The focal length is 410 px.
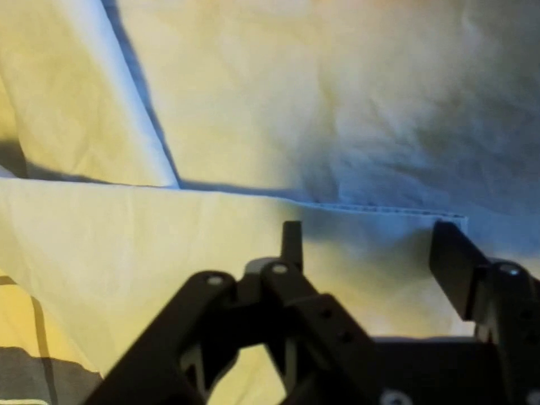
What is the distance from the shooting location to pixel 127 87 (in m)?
0.206

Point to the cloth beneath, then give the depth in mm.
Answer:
[258, 113], 194 mm

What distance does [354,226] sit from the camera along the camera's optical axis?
0.613 ft

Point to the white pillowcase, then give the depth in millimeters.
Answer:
[163, 242], 216 millimeters

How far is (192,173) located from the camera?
21.1 cm

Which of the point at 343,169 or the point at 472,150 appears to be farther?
the point at 343,169

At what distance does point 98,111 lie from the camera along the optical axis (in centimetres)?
21.5

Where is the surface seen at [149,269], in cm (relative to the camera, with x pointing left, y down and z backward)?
(6.3, 3.6, -22.2)

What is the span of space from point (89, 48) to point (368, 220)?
159 mm

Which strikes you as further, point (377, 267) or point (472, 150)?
point (377, 267)

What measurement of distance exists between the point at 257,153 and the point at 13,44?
156 mm

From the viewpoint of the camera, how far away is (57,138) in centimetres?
23.7

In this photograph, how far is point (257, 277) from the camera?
129 millimetres

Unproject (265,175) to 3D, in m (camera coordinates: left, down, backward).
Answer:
(0.002, -0.013, -0.199)

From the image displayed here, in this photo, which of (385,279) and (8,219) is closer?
(385,279)

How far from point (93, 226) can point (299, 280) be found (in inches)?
5.96

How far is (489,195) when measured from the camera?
166mm

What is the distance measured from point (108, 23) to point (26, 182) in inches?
3.97

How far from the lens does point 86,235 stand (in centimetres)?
23.0
